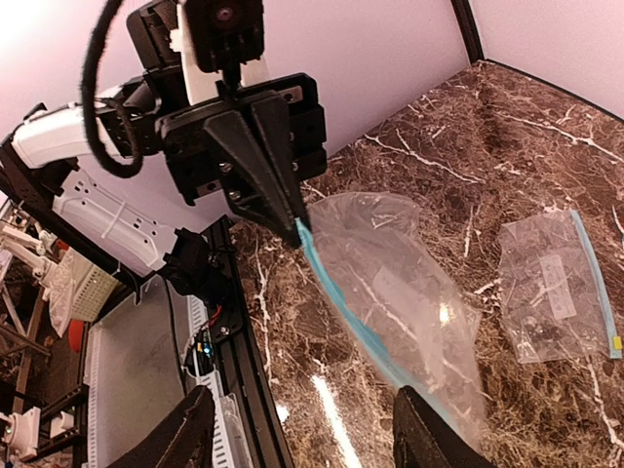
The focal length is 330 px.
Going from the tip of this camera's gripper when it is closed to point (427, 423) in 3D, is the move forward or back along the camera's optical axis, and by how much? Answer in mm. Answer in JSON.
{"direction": "back", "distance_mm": 25}

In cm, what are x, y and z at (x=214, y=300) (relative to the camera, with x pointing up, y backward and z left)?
(-11.4, -55.7, 15.2)

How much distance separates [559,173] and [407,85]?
40.8cm

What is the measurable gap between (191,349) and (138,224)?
0.24 m

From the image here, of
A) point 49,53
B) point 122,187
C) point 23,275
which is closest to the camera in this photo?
point 49,53

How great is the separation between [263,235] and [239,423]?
34.5 cm

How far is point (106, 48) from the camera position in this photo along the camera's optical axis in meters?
0.45

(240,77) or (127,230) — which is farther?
(127,230)

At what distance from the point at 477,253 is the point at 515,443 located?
0.783 ft

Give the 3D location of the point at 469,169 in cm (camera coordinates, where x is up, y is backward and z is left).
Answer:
(10.3, -47.6, -26.2)

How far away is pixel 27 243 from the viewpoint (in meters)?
0.94

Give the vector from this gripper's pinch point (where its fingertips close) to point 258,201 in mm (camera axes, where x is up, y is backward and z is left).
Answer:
(71, -95, 25)

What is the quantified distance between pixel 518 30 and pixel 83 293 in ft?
3.86

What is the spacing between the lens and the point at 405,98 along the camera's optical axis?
2.281 feet

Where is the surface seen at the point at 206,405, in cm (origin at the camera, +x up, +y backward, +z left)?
(-4.9, -8.5, 2.8)

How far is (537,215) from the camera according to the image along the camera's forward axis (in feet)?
1.22

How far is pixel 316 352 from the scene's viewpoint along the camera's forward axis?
0.43 metres

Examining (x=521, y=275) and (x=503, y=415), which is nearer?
(x=503, y=415)

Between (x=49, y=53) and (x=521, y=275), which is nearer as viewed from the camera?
(x=521, y=275)

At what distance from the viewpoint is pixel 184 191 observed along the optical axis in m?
0.20

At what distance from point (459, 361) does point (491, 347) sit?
0.04m

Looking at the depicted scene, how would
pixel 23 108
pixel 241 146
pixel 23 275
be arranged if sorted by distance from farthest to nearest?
pixel 23 275
pixel 23 108
pixel 241 146

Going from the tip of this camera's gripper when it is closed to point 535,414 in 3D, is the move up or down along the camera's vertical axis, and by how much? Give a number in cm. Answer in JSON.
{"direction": "down", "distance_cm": 13.2}

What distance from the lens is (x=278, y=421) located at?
39.5 cm

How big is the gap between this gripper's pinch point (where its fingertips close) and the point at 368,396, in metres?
0.31

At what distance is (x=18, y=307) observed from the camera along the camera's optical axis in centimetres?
258.2

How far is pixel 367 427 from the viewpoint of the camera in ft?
1.10
